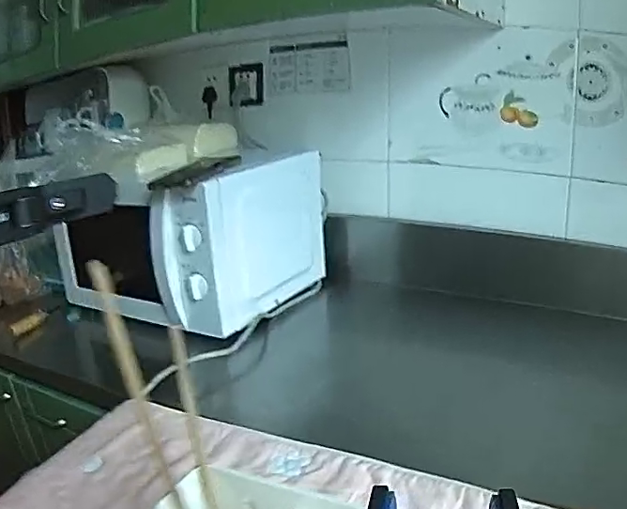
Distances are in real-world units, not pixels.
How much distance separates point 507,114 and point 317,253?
1.386 feet

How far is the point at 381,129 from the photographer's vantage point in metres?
1.051

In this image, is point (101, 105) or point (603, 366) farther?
point (101, 105)

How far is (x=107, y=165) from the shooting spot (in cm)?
97.0

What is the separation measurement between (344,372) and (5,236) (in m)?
0.624

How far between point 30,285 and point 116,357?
43.6 cm

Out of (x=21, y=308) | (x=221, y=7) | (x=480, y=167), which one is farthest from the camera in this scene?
(x=21, y=308)

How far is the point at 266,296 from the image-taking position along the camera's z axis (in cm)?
95.7

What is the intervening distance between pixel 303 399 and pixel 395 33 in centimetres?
66.0

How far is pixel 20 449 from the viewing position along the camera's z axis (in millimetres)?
1048

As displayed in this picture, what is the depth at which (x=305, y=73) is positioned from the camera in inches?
43.22

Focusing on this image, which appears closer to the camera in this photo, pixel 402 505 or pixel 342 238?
pixel 402 505

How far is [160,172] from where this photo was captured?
37.73 inches

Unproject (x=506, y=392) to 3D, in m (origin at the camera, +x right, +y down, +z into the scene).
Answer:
(0.243, 0.173, 0.689)

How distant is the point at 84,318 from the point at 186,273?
12.59 inches

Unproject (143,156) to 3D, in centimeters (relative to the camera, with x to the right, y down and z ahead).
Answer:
(-29.2, -17.2, 95.0)

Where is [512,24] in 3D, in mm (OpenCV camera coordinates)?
(309, -396, 876)

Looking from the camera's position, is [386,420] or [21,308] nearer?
[386,420]

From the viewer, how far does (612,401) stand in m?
0.642

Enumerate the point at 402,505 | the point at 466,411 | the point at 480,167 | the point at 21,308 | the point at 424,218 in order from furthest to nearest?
the point at 21,308 → the point at 424,218 → the point at 480,167 → the point at 466,411 → the point at 402,505

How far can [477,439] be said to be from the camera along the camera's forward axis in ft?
1.949

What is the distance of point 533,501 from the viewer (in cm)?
48.6

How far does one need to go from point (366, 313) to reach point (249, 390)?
0.966 feet
